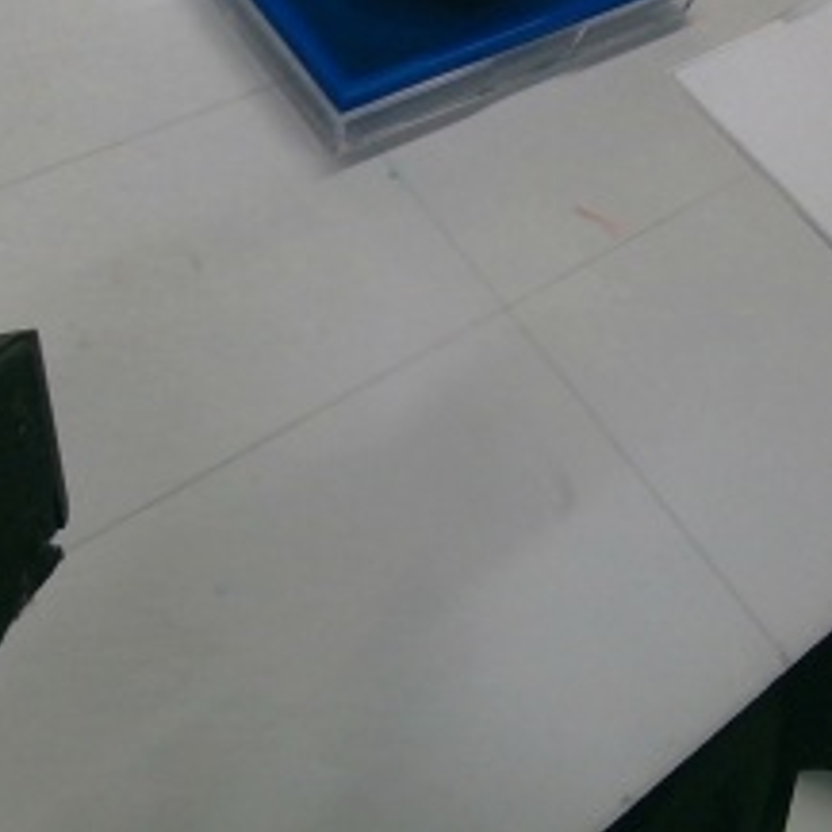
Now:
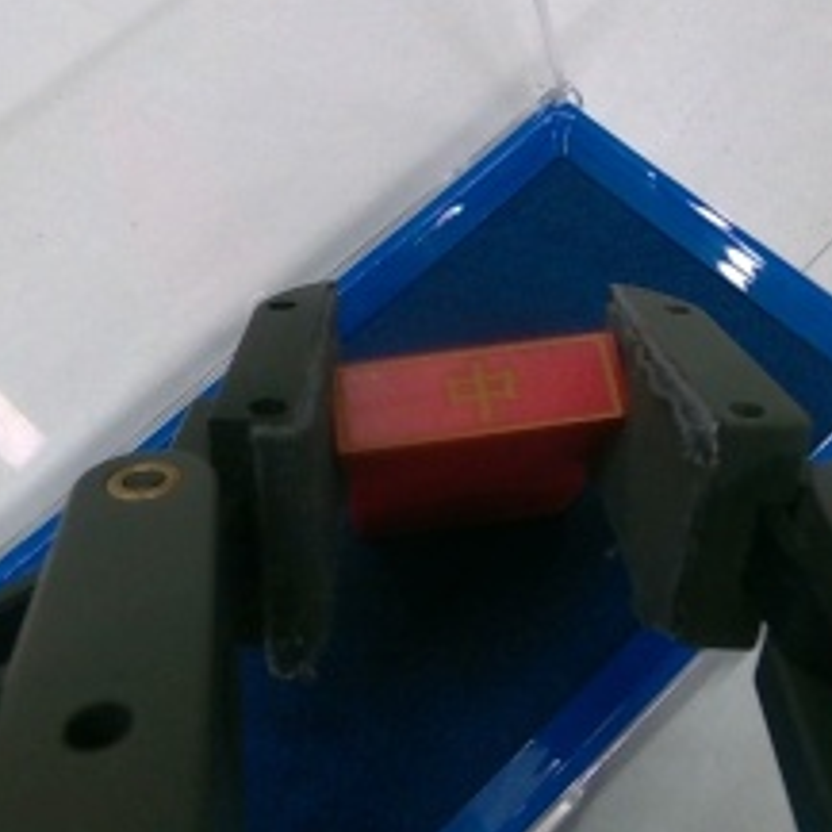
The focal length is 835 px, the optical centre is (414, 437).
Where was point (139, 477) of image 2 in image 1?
out of view
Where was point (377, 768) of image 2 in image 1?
[398, 27]
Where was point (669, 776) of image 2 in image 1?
[532, 103]
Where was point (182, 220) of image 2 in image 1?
out of view
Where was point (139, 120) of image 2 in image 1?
out of view
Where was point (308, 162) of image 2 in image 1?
out of view
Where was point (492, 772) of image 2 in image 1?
[455, 40]
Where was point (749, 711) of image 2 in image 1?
[577, 90]
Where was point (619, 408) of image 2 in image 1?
out of view
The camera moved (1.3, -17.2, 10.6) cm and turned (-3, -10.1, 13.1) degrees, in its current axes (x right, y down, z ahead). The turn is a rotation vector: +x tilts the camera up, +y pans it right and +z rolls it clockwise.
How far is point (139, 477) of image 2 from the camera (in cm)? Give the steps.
In image 1: out of view, so can't triangulate
Estimated depth: about 7.8 cm
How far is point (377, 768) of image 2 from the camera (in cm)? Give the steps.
In image 1: (398, 27)
Lens distortion: small
Corrected for the turn = (398, 27) rotated by (3, 10.1, -13.1) degrees = (445, -32)
Parallax in y = -32 - 768 = -800 px
Pixels from centre = -32 - 437 = -469 px
Depth = (focal length * move down - pixels from centre * move ahead) / parallax = (835 * (-17.2) - (-469) * 10.6) / (-800) = (-14362 - (-4971.4)) / (-800) = -9390.6 / (-800) = 11.7 cm
